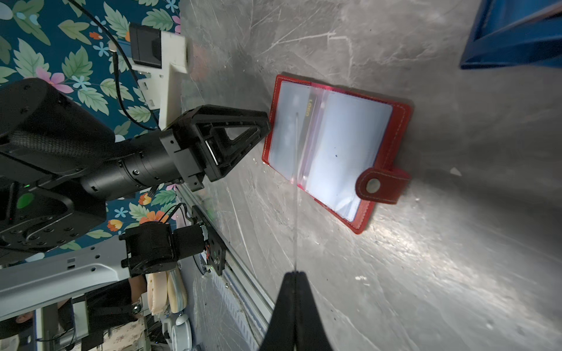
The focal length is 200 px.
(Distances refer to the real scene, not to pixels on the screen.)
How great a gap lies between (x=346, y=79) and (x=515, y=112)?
0.361ft

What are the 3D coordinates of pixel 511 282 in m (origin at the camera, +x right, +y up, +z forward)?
(0.121, -0.060, 0.109)

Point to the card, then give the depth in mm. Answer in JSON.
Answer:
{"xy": [339, 146], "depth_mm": 179}

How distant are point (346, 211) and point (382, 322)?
94 mm

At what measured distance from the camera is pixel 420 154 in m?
0.137

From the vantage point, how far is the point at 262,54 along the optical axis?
26.4cm

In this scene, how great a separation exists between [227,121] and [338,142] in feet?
0.388

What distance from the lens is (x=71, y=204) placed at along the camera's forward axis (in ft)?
0.589

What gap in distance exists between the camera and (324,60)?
7.50 inches

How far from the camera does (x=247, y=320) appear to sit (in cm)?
34.3

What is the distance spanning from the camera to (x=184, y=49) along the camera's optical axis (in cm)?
17.8

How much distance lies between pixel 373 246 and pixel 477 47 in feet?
0.460

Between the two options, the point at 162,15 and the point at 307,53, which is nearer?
the point at 307,53

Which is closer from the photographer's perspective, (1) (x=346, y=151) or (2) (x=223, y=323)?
(1) (x=346, y=151)

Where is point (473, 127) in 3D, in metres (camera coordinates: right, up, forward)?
(0.105, 0.023, 0.115)

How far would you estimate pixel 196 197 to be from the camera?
53.7 centimetres

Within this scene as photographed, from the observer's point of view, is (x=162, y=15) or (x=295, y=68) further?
(x=162, y=15)

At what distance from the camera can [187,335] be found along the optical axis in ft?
2.115
